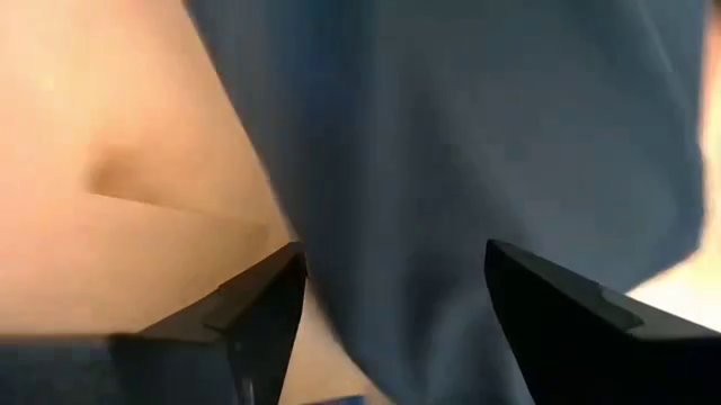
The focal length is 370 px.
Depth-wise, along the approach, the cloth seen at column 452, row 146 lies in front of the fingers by 3.9 centimeters.
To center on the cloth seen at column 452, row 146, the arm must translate right.
